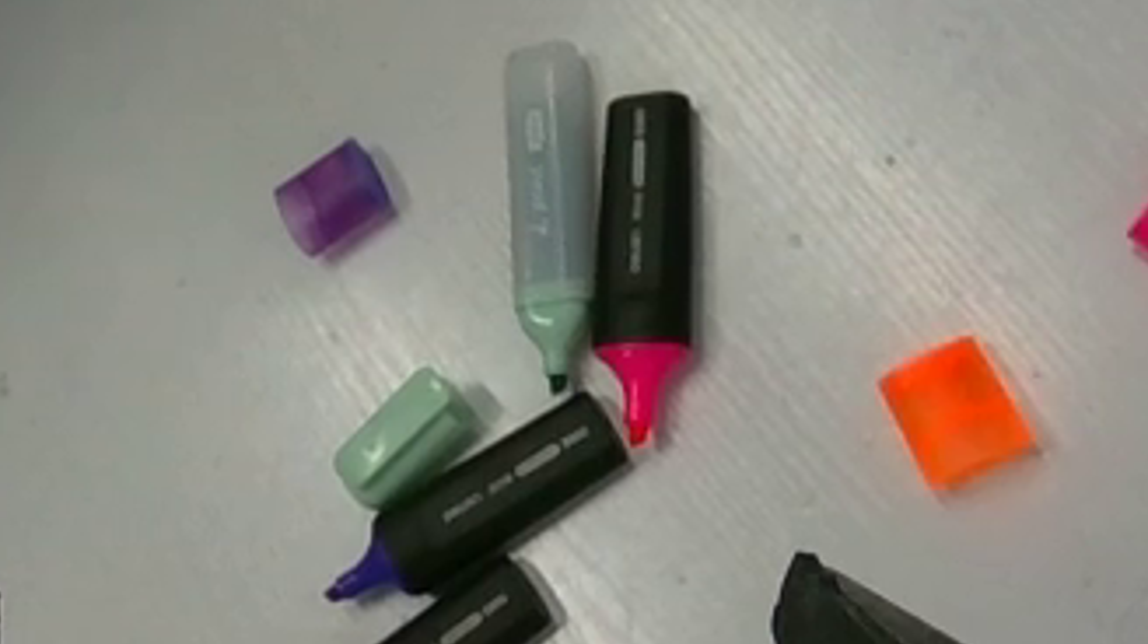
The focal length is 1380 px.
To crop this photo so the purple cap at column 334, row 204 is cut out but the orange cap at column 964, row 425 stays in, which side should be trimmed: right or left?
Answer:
Left.
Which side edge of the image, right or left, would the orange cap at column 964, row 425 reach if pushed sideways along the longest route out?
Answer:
Left.
